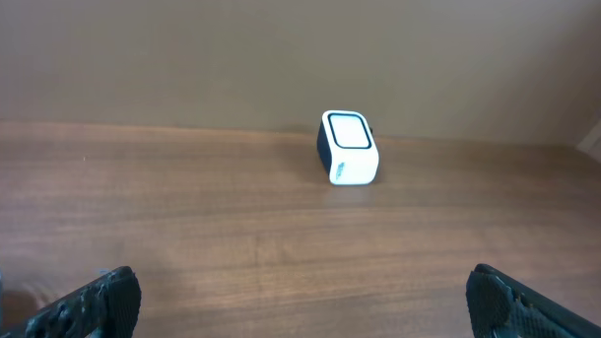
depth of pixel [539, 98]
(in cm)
Roughly 77.2 centimetres.
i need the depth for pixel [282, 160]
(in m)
Maybe 0.598 metres.
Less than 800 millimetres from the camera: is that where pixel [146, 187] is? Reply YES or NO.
YES
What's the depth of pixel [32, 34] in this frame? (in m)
The depth is 0.489 metres.
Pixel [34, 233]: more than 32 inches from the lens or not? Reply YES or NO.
NO
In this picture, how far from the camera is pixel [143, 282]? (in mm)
It's 363 millimetres away.
